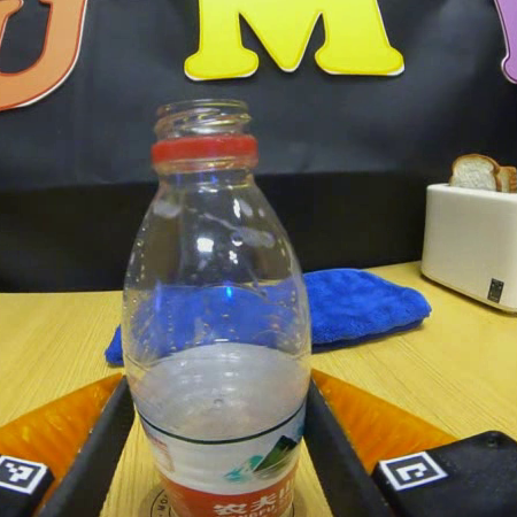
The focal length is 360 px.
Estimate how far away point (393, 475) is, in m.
0.06
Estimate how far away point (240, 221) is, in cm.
9.9
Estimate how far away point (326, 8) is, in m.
0.46
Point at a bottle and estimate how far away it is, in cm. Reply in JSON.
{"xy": [214, 324], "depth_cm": 9.4}
